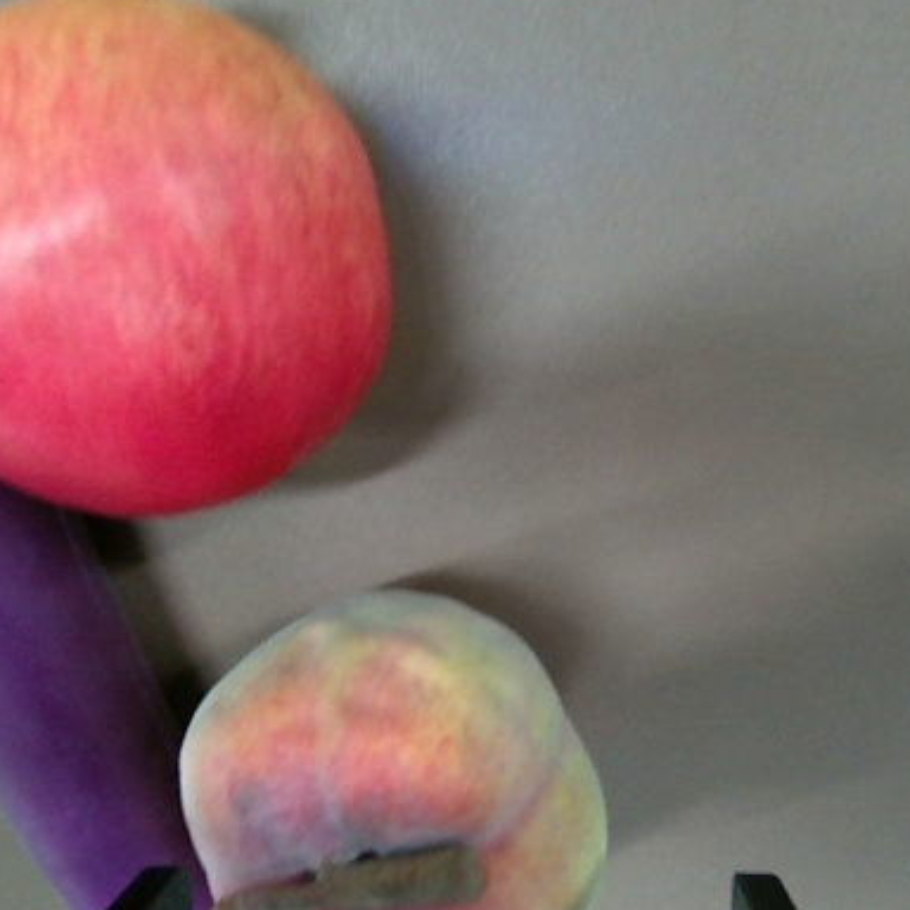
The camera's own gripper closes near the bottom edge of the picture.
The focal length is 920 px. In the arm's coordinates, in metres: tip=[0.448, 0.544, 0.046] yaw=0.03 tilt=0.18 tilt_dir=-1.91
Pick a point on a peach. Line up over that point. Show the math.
Peach: pixel (394, 728)
Where the gripper would land: (469, 894)
Gap right in the picture ≈ -0.009 m
Gap up in the picture ≈ 0.038 m
Picture right, in the arm's axes = (cos(yaw), sin(yaw)) = (cos(0.03), sin(0.03)) = (1.000, 0.030)
Picture up, in the arm's axes = (-sin(yaw), cos(yaw)) = (-0.030, 1.000)
Move = gap right * picture right + gap up * picture up = -0.009 * (1.000, 0.030) + 0.038 * (-0.030, 1.000) = (-0.010, 0.038) m
Goal = tip + move = (0.448, 0.544) + (-0.010, 0.038) = (0.438, 0.582) m
Distance to move = sqrt((-0.010)^2 + 0.038^2) = 0.039 m
Already lined up (within 0.02 m)? 0.039 >= 0.02, so no
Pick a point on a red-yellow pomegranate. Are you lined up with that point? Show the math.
Red-yellow pomegranate: pixel (122, 235)
Where the gripper would land: (469, 894)
Gap right in the picture ≈ -0.037 m
Gap up in the picture ≈ 0.110 m
Picture right, in the arm's axes = (cos(yaw), sin(yaw)) = (cos(0.03), sin(0.03)) = (1.000, 0.030)
Picture up, in the arm's axes = (-sin(yaw), cos(yaw)) = (-0.030, 1.000)
Move = gap right * picture right + gap up * picture up = -0.037 * (1.000, 0.030) + 0.110 * (-0.030, 1.000) = (-0.040, 0.109) m
Goal = tip + move = (0.448, 0.544) + (-0.040, 0.109) = (0.408, 0.653) m
Distance to move = sqrt((-0.040)^2 + 0.109^2) = 0.116 m
Lined up (within 0.02 m)? 0.116 >= 0.02, so no
